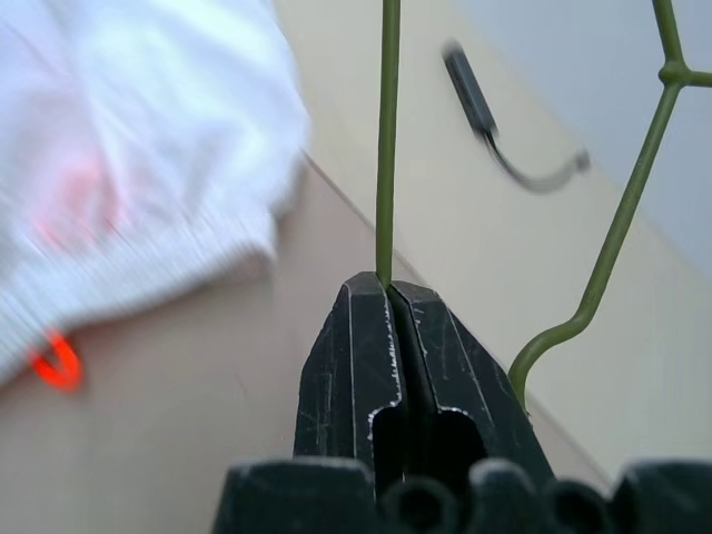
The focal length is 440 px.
Pixel (x=325, y=185) lies at roughly 299 mm from the camera.
Of pixel (x=88, y=453) and pixel (x=465, y=388), the more remote from the camera is pixel (x=88, y=453).
The estimated depth of pixel (x=46, y=422) from the camera is 166 mm.
The distance from the camera to pixel (x=402, y=468) is 64 mm.
Taking depth into account, pixel (x=402, y=468) and pixel (x=325, y=185) are 250 mm apart.
